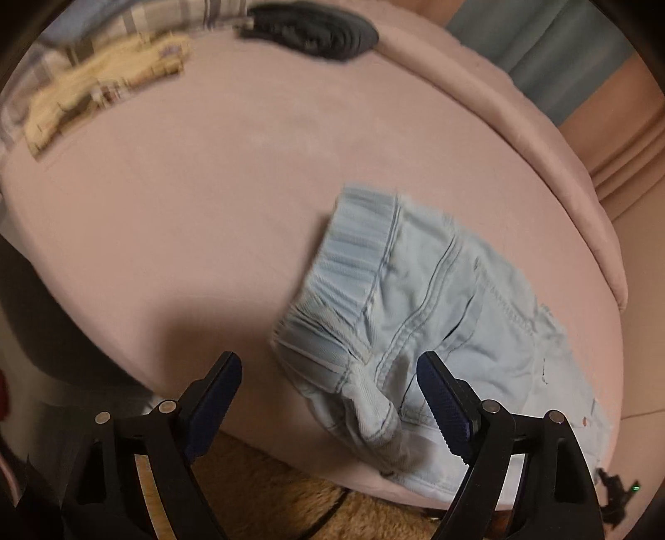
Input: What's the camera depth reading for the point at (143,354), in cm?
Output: 10.5
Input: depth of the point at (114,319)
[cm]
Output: 10.5
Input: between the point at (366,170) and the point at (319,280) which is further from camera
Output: point at (366,170)
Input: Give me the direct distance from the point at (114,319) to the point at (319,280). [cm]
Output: 11.9
